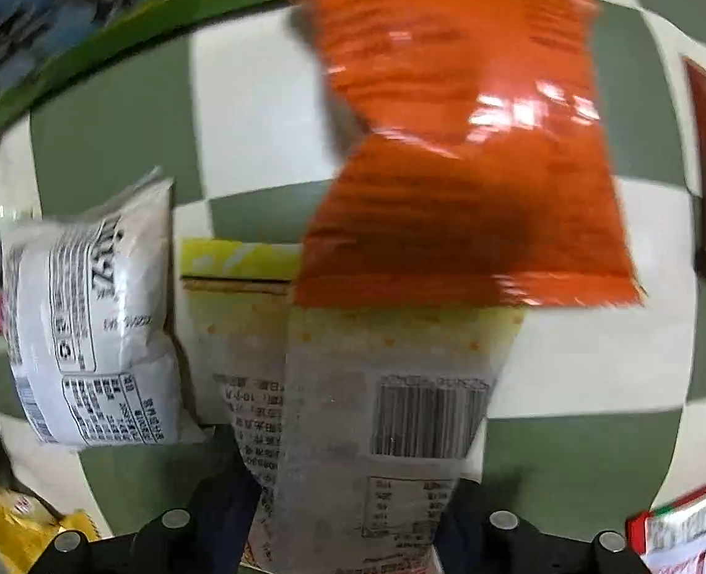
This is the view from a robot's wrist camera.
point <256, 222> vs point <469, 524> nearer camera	Point <469, 524>.
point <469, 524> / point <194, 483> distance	9cm.
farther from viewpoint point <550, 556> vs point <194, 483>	Point <194, 483>.
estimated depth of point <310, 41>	10cm.
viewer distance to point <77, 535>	5cm.
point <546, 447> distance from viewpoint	10cm.
